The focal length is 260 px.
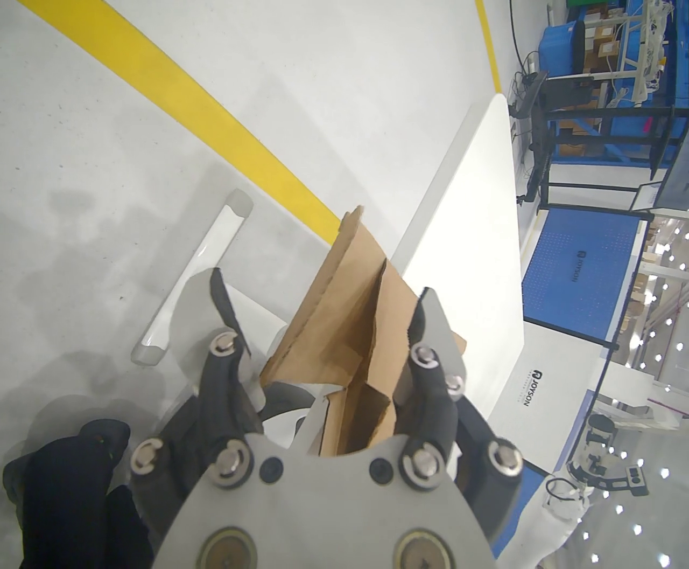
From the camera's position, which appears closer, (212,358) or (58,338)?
(212,358)

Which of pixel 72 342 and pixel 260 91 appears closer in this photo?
pixel 72 342

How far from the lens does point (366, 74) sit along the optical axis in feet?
2.805

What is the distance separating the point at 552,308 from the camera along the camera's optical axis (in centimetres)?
283.6

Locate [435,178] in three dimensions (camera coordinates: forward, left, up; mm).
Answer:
(189, -79, 82)

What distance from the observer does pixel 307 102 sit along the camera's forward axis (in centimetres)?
74.0

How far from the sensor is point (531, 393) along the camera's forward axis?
8.710ft

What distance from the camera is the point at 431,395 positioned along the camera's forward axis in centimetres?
7.6

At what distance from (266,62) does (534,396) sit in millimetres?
3526

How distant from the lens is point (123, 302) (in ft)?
1.848

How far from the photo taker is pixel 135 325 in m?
0.590

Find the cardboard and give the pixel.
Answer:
(345,329)

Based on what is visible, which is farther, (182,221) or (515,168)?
(515,168)

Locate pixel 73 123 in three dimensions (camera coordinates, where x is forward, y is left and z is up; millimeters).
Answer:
(434, 477, 308)

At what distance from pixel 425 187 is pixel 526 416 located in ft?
9.110

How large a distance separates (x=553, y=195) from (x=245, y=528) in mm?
4322

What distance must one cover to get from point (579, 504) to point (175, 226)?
118.9 centimetres

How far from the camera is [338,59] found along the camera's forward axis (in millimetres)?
767
